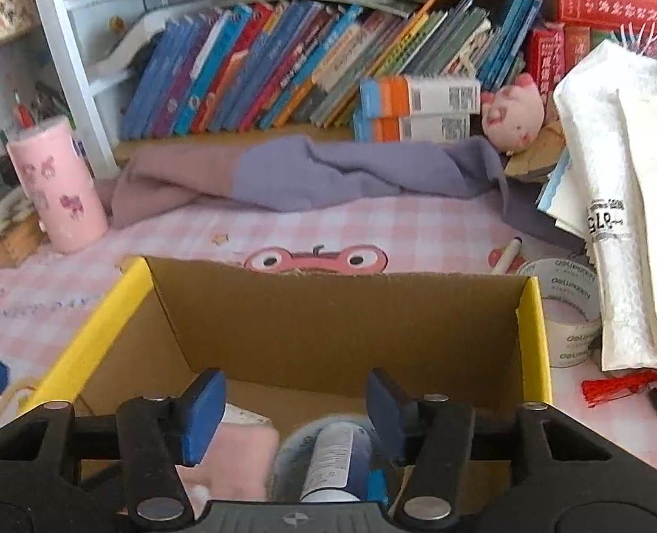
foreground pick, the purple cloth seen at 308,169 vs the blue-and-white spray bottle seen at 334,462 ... The blue-and-white spray bottle.
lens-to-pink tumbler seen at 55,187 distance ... 0.470 metres.
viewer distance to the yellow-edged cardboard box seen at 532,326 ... 0.200 metres.
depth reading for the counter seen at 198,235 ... 0.512 metres.
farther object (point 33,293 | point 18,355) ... Point 33,293.
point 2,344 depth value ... 0.393 metres.
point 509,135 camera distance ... 0.470 metres.
